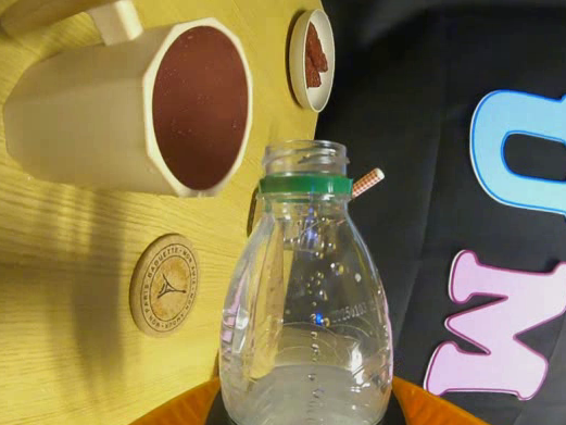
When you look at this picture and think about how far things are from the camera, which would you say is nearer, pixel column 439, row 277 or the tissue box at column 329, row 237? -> tissue box not found
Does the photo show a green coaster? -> no
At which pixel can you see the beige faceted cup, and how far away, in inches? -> column 127, row 111, 4.1 inches
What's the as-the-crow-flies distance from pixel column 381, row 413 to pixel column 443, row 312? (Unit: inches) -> approx. 23.9 inches
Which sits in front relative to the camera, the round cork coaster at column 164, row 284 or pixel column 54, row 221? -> pixel column 54, row 221
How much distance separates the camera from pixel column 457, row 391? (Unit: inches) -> approx. 23.0 inches
